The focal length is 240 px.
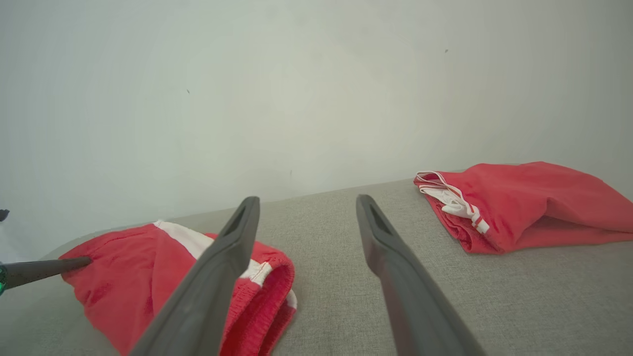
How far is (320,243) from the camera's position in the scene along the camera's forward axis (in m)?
0.311

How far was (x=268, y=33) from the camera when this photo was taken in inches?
19.56

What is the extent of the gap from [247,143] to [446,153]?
482 mm

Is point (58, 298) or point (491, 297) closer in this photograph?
point (491, 297)

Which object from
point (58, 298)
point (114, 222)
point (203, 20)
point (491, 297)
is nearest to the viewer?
point (491, 297)

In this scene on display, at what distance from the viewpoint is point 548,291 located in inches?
7.74

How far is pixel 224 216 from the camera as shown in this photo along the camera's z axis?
45.1cm

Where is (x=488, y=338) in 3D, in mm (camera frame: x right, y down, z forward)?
(129, 108, 177)

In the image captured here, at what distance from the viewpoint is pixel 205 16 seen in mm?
491

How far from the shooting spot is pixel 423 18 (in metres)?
0.463

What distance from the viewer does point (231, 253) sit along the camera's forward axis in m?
0.081

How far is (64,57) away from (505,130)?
1060 mm

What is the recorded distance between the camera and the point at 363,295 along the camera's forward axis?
0.756ft

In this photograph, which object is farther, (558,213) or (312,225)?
(312,225)

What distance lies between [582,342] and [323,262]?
8.65 inches

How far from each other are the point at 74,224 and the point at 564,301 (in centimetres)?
117.4

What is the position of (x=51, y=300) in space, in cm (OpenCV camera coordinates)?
(-37.8, 14.8, 32.1)

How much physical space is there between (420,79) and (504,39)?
172mm

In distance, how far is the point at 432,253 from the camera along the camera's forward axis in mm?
259

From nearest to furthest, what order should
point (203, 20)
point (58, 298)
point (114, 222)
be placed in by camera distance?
point (58, 298)
point (203, 20)
point (114, 222)

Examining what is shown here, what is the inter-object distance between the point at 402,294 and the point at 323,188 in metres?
0.575

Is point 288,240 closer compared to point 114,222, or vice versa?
point 288,240

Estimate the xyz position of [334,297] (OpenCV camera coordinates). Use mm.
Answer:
(16, 99, 235)
